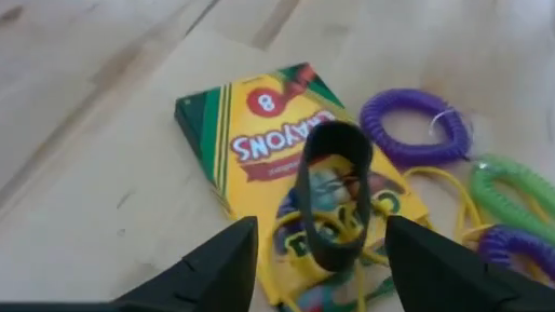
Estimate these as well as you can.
Tell me the distance from the camera to the yellow-and-green crayon box at (257, 141).

147 millimeters

Estimate the camera's range to the surface at (361, 52).

206 millimeters

From the camera, how far is the surface at (18, 133)?

145 millimeters

Checking: how far is the surface at (427, 62) from my camera right now?

208 millimeters

